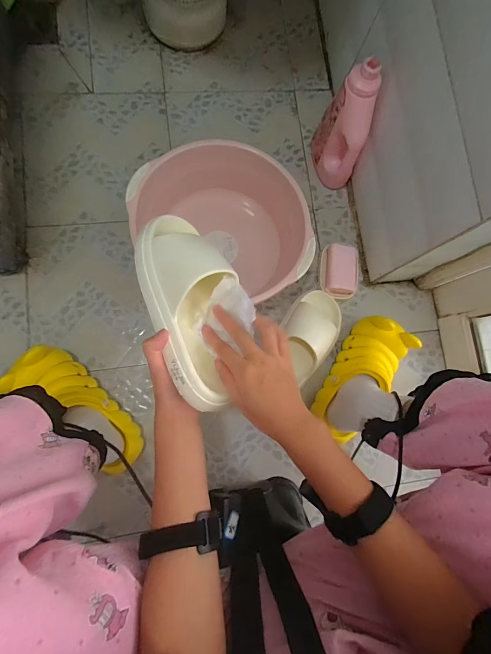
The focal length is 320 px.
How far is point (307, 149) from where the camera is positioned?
72.5cm

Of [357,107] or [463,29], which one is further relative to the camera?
[357,107]

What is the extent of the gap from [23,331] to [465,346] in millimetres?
847

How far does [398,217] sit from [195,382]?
0.47 m

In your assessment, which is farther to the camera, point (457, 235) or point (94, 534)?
point (94, 534)

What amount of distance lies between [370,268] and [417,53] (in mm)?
354

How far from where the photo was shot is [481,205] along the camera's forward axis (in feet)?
1.35

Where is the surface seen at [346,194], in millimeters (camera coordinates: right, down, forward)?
(226, -295, 717)

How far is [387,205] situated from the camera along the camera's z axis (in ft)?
1.99

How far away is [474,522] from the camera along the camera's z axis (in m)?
0.30

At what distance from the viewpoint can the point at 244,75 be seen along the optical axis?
73.1 centimetres

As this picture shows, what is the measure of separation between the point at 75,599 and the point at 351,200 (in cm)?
78.2

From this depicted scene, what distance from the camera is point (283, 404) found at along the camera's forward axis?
0.34 meters

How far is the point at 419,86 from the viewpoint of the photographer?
0.49 m

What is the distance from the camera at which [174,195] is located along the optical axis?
2.043 feet

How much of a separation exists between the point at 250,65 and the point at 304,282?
20.45 inches

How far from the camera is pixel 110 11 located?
70.9cm

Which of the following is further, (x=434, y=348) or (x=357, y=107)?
(x=434, y=348)

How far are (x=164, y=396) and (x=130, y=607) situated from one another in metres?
0.19

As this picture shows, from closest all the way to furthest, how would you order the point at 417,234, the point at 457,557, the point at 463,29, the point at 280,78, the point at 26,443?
1. the point at 457,557
2. the point at 26,443
3. the point at 463,29
4. the point at 417,234
5. the point at 280,78

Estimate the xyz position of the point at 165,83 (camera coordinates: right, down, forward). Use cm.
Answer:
(-17.6, -53.9, 71.1)

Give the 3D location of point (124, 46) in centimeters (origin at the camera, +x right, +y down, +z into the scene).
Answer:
(-26.7, -61.8, 70.8)

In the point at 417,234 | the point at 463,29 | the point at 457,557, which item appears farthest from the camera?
the point at 417,234
